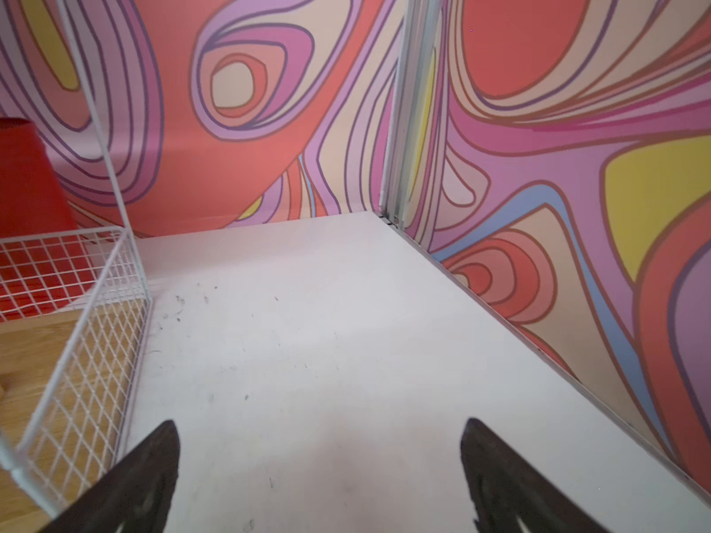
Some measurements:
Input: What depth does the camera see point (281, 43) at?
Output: 391 millimeters
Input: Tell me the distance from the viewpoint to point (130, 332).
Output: 234 millimeters
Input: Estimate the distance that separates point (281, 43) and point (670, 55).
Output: 379 millimeters
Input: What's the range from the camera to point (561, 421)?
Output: 233 millimeters
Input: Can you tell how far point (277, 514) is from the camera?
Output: 161 millimeters
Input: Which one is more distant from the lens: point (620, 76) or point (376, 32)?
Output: point (376, 32)
